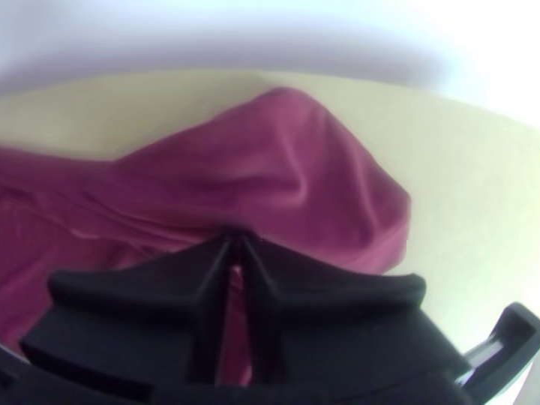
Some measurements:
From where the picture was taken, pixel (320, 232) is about 13.4 cm away.
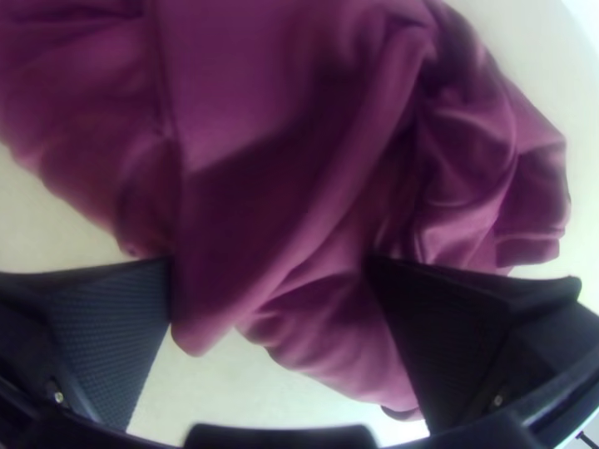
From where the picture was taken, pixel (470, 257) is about 9.5 cm away.
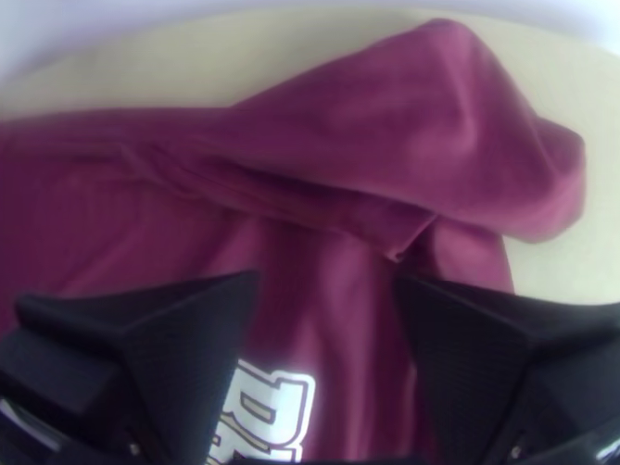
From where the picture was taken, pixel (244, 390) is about 14.3 cm away.
